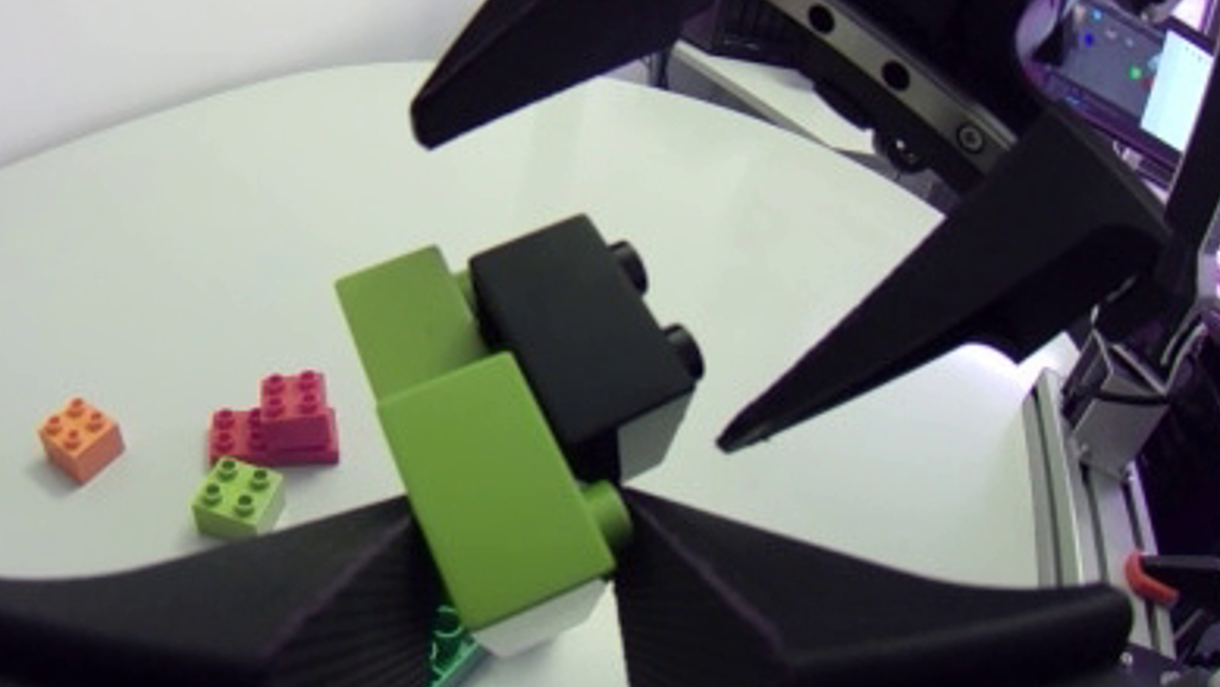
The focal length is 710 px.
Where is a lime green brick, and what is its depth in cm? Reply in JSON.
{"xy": [519, 528], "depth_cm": 8.5}
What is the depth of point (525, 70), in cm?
12.8
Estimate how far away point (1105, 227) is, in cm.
8.2
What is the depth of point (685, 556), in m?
0.070
